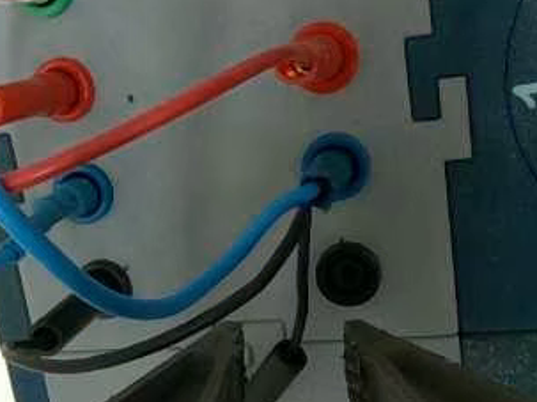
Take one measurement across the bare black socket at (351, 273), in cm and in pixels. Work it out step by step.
Physical span: about 1.4 cm
Opposite edges: (316, 273), (381, 273)
Span in pixels = 381 - 316 = 65 px
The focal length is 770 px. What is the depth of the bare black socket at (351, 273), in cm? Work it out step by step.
Depth = focal length * physical span / span in pixels = 770 * 1.4 / 65 = 16.6 cm
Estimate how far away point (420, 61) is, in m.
0.15
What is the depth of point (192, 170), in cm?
16.4
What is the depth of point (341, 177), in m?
0.15
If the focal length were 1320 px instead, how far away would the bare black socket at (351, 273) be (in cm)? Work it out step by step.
Depth = focal length * physical span / span in pixels = 1320 * 1.4 / 65 = 28.4 cm
